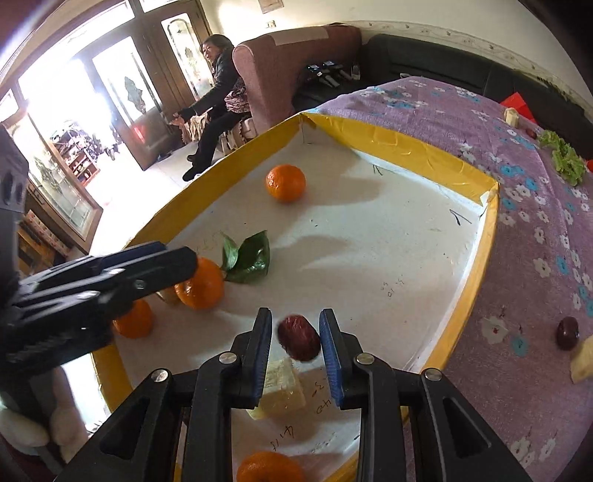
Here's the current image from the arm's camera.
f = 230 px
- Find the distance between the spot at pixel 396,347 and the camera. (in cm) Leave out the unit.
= 12
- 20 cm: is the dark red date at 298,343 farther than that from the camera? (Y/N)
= N
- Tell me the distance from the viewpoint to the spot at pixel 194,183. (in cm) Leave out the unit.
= 19
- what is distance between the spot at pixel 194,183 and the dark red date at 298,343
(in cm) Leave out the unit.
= 17
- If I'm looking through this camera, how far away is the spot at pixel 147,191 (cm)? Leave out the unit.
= 190
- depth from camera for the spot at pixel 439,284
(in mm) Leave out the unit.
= 133
